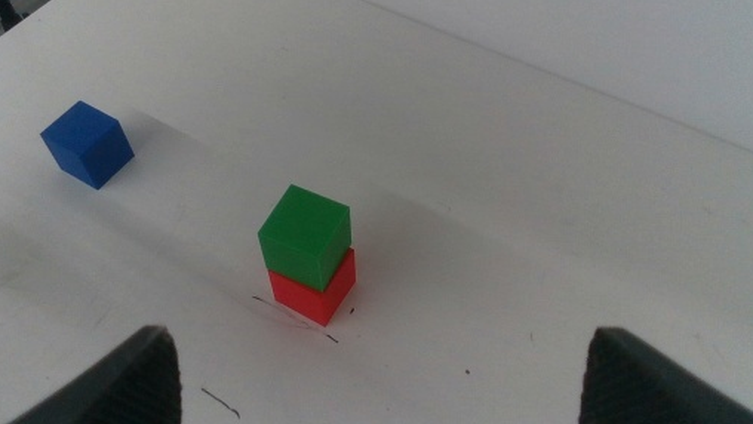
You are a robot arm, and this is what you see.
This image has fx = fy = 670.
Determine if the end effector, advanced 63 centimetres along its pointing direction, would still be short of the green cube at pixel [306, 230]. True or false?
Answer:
False.
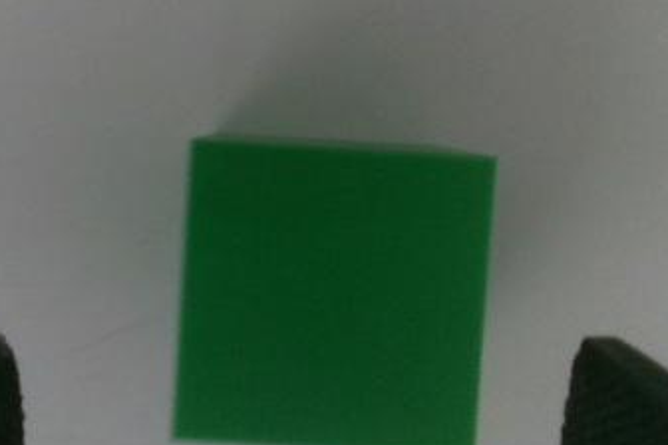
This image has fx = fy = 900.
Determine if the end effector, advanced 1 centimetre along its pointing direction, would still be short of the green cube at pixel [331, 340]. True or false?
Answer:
True.
